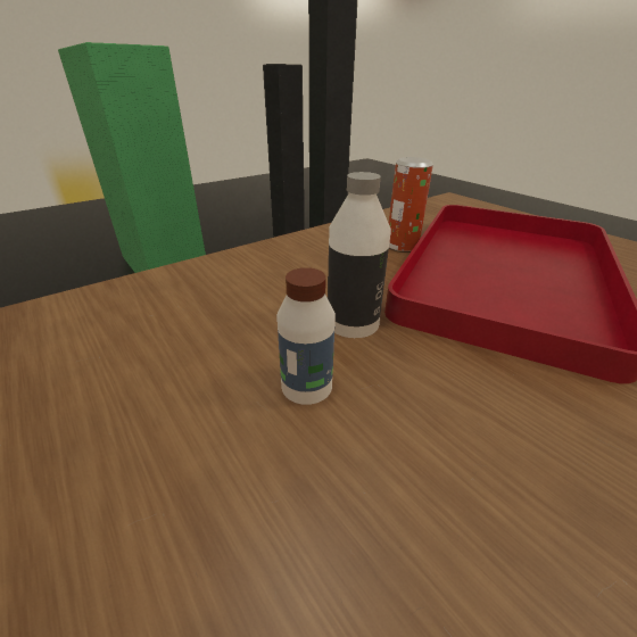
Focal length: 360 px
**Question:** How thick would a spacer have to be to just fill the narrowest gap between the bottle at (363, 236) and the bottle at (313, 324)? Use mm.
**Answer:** 61

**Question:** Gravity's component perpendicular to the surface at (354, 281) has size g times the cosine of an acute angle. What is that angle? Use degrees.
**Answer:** 90

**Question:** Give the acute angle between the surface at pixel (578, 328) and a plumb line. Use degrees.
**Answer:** 90

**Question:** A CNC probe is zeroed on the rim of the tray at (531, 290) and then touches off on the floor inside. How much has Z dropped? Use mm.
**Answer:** 30

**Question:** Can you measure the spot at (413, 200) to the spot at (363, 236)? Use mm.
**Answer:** 244

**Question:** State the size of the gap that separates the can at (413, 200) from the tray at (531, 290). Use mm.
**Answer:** 7

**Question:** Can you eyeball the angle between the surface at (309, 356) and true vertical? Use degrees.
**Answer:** 0

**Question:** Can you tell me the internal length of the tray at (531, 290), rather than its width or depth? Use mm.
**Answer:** 375

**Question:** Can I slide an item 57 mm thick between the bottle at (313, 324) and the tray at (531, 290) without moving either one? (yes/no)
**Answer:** yes

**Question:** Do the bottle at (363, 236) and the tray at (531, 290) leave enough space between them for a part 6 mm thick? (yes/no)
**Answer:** yes

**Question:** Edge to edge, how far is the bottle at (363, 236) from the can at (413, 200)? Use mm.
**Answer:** 184

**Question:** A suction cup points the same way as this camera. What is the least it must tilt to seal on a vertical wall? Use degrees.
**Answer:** 34

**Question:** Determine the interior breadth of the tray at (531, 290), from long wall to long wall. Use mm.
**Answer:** 244

